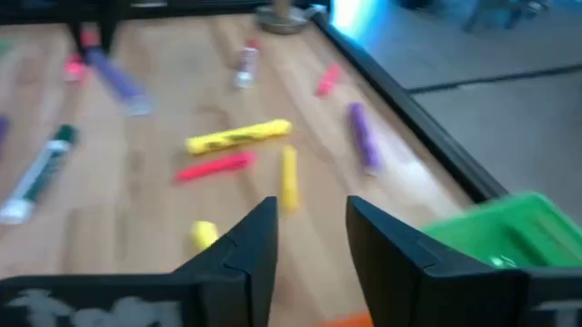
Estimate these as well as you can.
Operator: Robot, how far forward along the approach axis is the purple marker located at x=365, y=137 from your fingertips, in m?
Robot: ~0.254 m
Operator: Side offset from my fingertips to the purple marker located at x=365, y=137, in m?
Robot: right 0.082 m
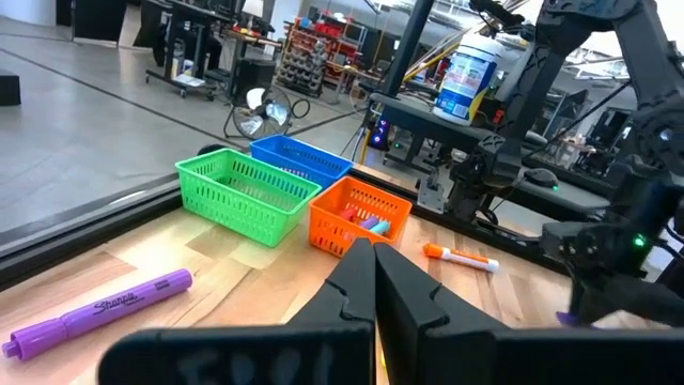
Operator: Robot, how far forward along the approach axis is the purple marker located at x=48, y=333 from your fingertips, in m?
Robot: ~0.079 m
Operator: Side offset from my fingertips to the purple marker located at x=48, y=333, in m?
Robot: left 0.200 m
